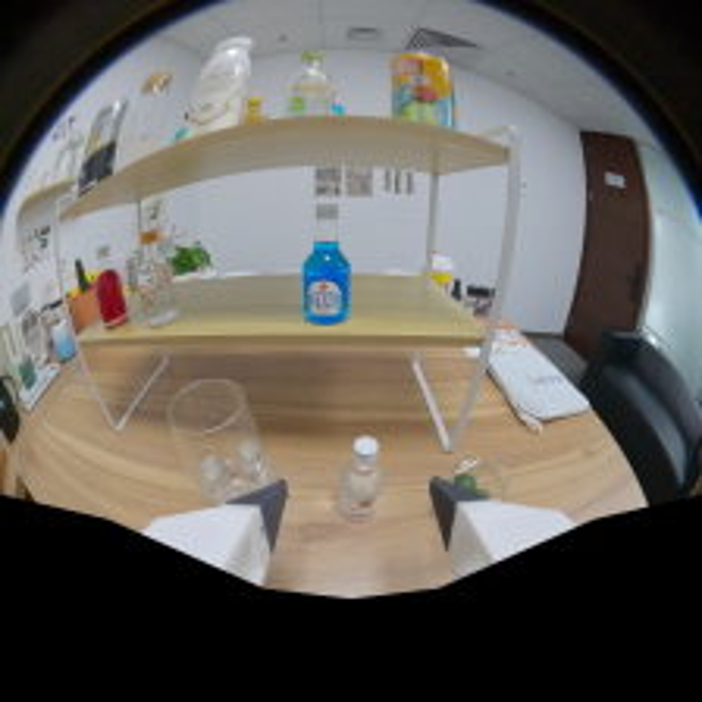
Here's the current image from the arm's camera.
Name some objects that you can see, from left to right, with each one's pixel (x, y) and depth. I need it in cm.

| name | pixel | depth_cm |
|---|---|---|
| small clear glass bottle | [155, 277] | 20.2 |
| green potted plant | [186, 261] | 120.5 |
| clear glass cup | [211, 421] | 21.2 |
| blue liquid bottle | [327, 271] | 20.8 |
| white bottle | [361, 481] | 20.2 |
| wooden two-tier shelf | [415, 311] | 26.6 |
| clear glass cup | [487, 477] | 21.8 |
| white canvas bag | [531, 383] | 39.4 |

